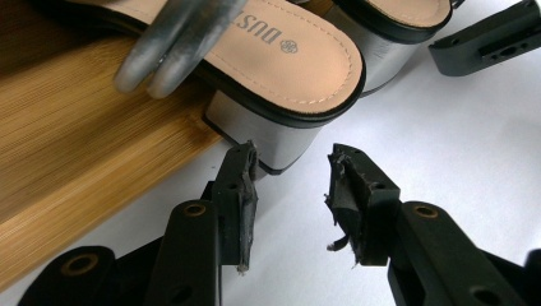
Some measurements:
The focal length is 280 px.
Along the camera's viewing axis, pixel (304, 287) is 13.4 centimetres out.
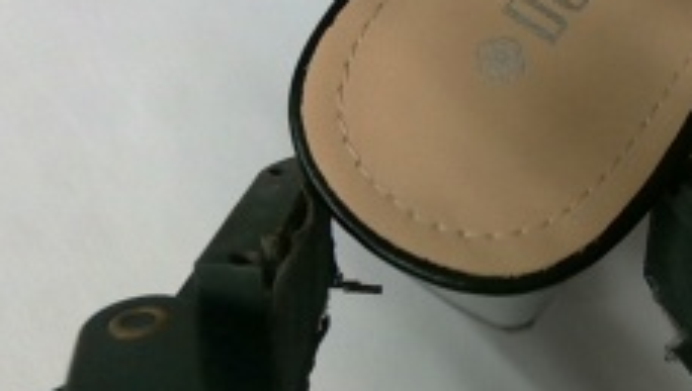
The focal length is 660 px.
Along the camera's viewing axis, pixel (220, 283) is 7.3 centimetres out.
